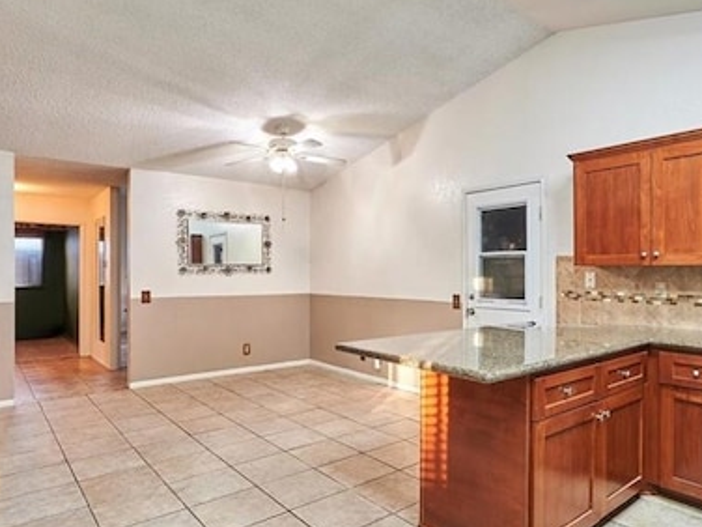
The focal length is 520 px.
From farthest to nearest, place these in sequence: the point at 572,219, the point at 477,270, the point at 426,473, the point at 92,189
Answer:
1. the point at 92,189
2. the point at 477,270
3. the point at 572,219
4. the point at 426,473

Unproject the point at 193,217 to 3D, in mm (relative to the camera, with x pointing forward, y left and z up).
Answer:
(6094, 1731, 506)

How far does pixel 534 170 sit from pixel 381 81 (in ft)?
4.69

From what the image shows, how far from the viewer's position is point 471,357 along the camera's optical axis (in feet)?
6.94

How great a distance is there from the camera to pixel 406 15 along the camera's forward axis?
11.3 feet

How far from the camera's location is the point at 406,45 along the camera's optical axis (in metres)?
3.82

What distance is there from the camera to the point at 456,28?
12.0 feet

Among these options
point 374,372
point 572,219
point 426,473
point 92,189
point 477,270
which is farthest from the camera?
point 92,189

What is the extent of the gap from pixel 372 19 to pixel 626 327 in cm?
261

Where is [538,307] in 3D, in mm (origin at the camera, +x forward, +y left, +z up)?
(3922, -1461, -341)

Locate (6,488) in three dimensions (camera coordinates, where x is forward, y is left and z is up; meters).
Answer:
(3.22, 1.97, -1.30)

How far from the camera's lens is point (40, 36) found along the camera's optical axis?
344cm

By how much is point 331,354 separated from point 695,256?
175 inches

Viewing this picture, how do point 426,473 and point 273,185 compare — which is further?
point 273,185

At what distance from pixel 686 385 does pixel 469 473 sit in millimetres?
1282

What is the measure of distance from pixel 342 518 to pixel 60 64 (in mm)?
3428

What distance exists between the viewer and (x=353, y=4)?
10.8 feet

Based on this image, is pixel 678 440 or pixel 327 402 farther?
pixel 327 402

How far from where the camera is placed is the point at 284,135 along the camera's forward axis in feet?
16.3

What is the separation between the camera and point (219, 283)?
6291mm

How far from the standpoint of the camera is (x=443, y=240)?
4855mm

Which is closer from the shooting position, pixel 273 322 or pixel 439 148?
pixel 439 148

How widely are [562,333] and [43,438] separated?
384 centimetres
